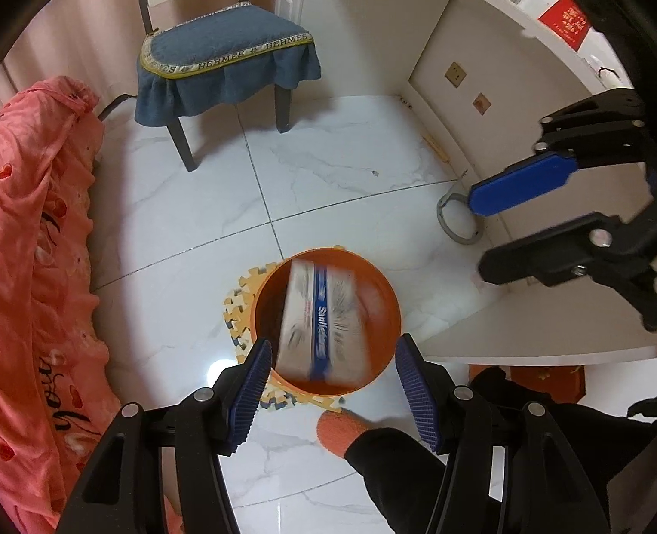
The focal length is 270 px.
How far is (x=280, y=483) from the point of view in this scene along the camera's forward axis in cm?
54.5

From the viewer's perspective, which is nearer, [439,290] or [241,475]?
[241,475]

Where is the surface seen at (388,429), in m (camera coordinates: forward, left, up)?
(0.536, -0.143, -0.386)

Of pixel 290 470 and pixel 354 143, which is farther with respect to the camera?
pixel 354 143

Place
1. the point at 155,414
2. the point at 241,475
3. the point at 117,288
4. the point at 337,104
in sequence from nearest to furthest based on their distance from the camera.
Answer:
the point at 155,414 → the point at 241,475 → the point at 117,288 → the point at 337,104

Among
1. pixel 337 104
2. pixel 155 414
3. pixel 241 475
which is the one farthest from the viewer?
pixel 337 104

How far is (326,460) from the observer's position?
584 mm

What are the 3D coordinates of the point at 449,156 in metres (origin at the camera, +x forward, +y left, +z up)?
(0.935, -0.492, 0.457)

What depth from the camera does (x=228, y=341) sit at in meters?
0.640

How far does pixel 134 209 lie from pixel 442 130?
119.2 cm

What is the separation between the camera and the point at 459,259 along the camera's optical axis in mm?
816

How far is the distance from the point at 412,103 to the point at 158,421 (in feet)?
4.286

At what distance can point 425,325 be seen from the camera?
0.732 m

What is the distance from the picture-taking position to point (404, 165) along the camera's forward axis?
89.7 centimetres

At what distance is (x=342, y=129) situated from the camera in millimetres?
905

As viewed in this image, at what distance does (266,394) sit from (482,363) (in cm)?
50.6

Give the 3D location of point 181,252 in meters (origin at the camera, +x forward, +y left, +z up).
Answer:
(0.687, 0.429, 0.047)

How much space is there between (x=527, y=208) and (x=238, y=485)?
1.234 metres

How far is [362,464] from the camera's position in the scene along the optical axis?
17.60 inches

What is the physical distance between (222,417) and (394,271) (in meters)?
0.733

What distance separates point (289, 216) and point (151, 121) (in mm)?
481

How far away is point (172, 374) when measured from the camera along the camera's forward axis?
0.587 meters

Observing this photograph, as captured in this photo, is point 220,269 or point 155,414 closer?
point 155,414
